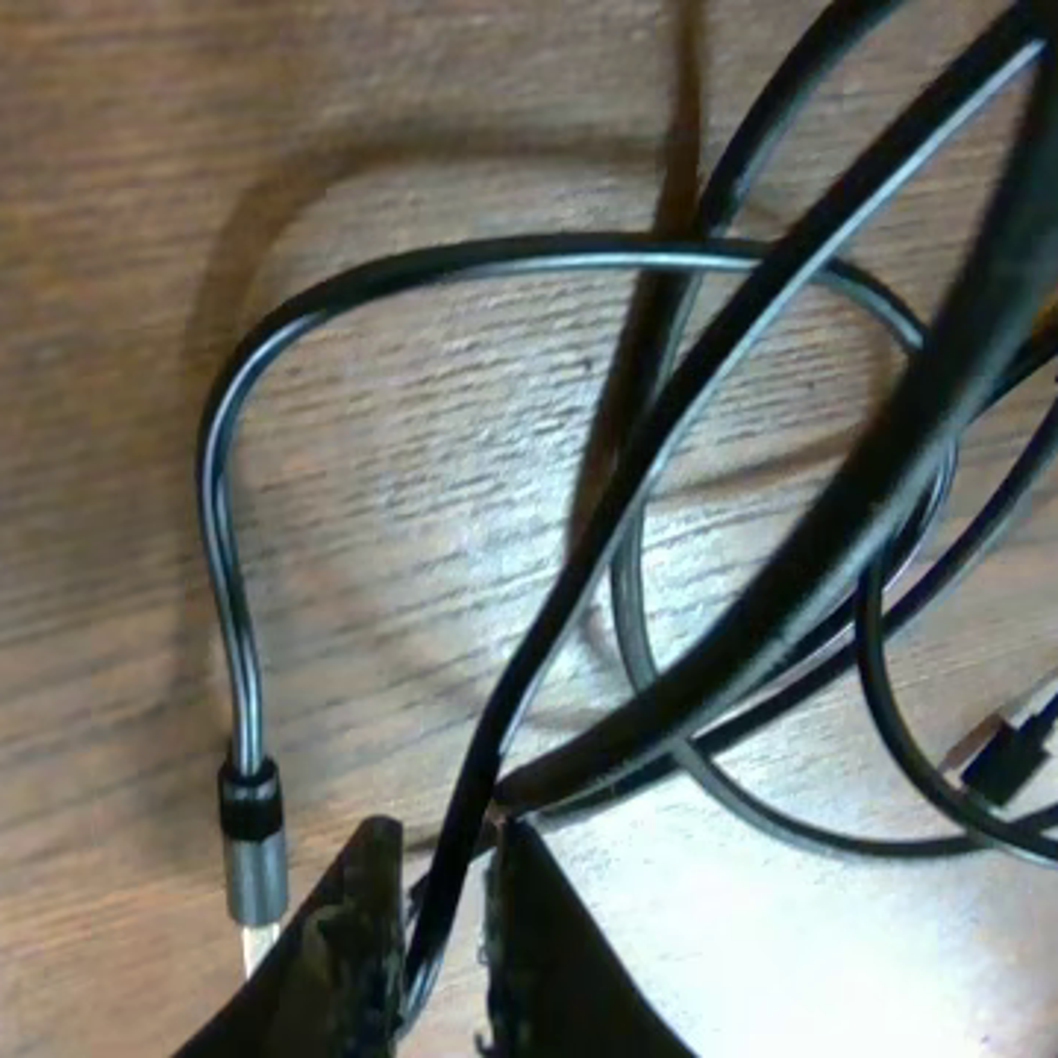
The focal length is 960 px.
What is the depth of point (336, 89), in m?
0.083
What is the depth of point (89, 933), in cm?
12.9
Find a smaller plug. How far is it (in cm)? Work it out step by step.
Pixel: (1012, 753)
Opposite edges: (983, 795), (1037, 722)
Size in pixels = √((1037 - 983)² + (795 - 722)²) = 91 px
Physical size ≈ 1.9 cm
Distance from the camera = focal length × physical size / size in pixels = 960 × 1.9 / 91 = 20.0 cm
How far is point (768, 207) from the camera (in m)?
0.108
